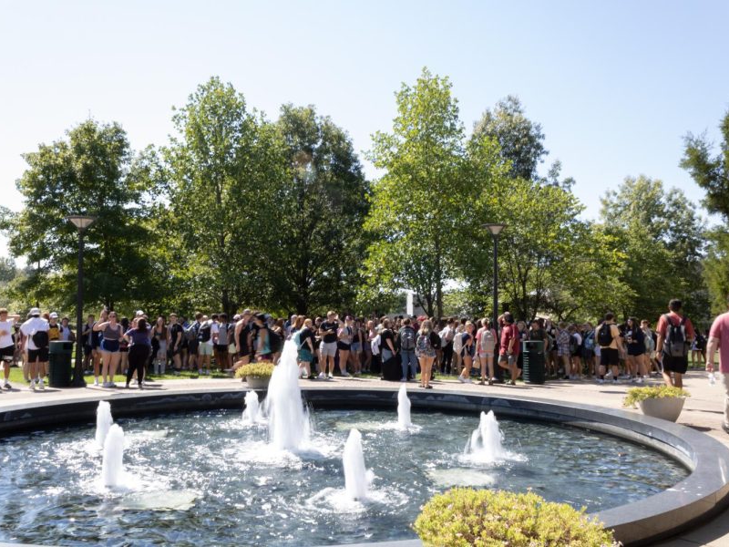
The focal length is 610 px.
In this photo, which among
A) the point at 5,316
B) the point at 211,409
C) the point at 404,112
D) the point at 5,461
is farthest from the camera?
the point at 404,112

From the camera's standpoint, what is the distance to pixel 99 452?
893 centimetres

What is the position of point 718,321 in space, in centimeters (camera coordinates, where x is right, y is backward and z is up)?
(516, -877, -70)

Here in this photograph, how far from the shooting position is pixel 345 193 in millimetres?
43769

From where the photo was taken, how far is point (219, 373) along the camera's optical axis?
19.3 meters

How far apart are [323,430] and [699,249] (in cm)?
5672

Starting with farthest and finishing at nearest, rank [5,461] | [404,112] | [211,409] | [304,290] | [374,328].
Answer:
[304,290] → [404,112] → [374,328] → [211,409] → [5,461]

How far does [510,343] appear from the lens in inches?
668

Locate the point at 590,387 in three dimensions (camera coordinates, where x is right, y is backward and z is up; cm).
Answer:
(646, -1725, -325)

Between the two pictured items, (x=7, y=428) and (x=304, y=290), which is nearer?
(x=7, y=428)

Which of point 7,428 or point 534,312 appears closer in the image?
point 7,428

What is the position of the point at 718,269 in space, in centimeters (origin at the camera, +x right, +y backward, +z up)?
(937, -1590, 11)

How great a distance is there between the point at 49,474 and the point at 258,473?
8.54ft

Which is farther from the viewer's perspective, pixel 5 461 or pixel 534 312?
pixel 534 312

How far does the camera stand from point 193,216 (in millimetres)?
34244

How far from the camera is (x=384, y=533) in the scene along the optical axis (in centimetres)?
546

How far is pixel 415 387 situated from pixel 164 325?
371 inches

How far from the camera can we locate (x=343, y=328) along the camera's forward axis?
19103 millimetres

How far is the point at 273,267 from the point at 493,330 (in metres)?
22.9

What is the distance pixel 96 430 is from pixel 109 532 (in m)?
5.27

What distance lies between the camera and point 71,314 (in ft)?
113

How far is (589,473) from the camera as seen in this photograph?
762cm

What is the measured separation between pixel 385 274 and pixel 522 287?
798 centimetres
